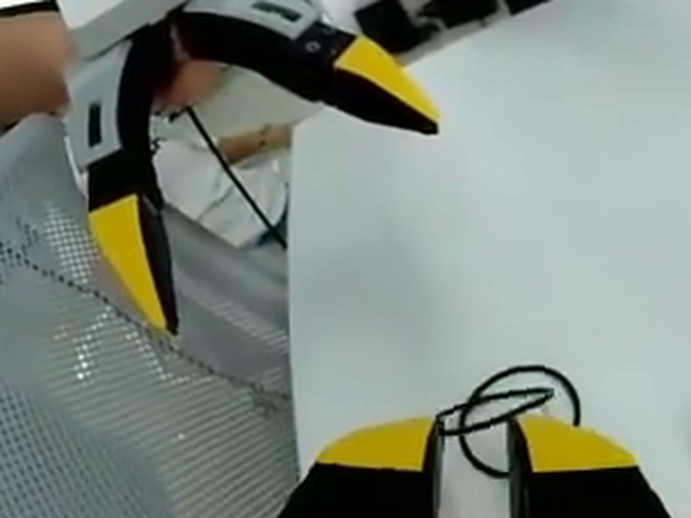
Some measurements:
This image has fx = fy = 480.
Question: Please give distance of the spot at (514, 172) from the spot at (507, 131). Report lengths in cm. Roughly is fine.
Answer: I get 5 centimeters.

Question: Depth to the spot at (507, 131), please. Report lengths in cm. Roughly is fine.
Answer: 29 centimeters or so.

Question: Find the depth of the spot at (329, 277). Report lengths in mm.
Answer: Approximately 273 millimeters.

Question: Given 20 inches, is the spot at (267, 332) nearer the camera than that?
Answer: yes

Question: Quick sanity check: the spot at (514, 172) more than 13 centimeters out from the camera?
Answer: yes

